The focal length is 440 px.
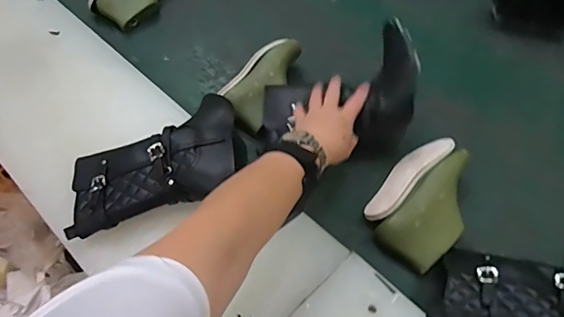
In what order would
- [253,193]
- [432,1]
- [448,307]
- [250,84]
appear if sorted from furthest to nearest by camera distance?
1. [432,1]
2. [250,84]
3. [448,307]
4. [253,193]

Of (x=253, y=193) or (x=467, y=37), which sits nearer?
(x=253, y=193)

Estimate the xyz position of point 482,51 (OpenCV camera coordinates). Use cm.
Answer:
(35.7, -19.0, 82.4)

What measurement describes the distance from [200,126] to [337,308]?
0.898 ft

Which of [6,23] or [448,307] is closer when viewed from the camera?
[448,307]

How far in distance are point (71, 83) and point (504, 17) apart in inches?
29.82

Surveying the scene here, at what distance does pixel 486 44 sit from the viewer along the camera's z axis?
83.3cm

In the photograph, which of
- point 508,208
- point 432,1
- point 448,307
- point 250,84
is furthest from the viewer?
point 432,1

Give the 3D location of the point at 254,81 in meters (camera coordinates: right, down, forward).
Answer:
(-0.044, -0.119, 0.683)

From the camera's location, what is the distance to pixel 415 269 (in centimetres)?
55.9

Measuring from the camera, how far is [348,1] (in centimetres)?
89.9

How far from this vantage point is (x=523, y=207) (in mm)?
623

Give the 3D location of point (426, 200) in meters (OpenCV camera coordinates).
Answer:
(0.182, 0.055, 0.569)

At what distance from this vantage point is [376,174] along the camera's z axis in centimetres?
63.4

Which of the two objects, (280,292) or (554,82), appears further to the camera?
(554,82)

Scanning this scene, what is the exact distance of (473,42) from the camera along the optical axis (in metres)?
0.84

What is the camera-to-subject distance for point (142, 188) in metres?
0.52

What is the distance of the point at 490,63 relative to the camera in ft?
2.65

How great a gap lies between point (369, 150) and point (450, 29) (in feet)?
1.23

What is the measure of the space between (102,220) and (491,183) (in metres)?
0.53

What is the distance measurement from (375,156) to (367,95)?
0.299 feet

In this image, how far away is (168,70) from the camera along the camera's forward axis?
753mm

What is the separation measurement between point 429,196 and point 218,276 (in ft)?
1.15
